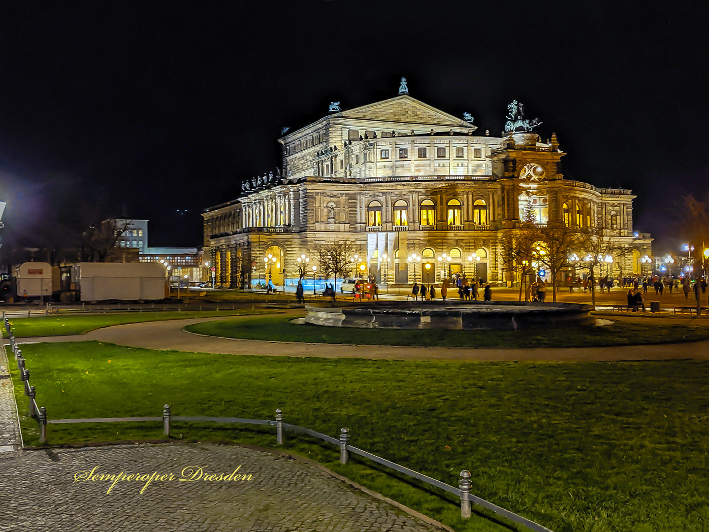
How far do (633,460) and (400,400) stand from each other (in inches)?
218

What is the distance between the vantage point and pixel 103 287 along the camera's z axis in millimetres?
59108

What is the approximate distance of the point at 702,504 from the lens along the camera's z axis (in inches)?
324

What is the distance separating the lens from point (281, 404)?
14421 millimetres

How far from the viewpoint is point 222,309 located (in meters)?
50.4

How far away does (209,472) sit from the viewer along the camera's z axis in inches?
384

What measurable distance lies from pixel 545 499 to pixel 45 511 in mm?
6135

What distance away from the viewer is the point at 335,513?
319 inches

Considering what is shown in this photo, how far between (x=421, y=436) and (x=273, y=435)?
2.67 metres

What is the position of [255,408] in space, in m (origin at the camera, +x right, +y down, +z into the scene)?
(-2.07, 2.98, 14.07)

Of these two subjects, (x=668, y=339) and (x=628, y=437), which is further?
(x=668, y=339)

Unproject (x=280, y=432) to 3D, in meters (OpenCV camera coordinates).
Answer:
(-1.26, 2.82, 11.44)

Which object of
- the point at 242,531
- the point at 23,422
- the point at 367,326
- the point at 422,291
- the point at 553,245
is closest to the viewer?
the point at 242,531

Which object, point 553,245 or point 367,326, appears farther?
point 553,245

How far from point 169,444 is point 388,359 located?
1087 cm

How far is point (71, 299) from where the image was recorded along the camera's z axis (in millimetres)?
61274

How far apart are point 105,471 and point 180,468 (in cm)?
106

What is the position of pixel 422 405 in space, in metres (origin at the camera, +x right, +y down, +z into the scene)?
(1.40, 2.89, 14.08)

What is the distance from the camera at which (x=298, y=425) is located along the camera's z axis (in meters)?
12.5

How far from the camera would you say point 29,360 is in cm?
2201

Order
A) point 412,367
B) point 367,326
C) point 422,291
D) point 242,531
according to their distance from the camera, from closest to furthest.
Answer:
point 242,531, point 412,367, point 367,326, point 422,291

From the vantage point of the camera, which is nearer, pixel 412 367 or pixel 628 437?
pixel 628 437

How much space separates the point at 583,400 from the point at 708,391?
10.6 ft
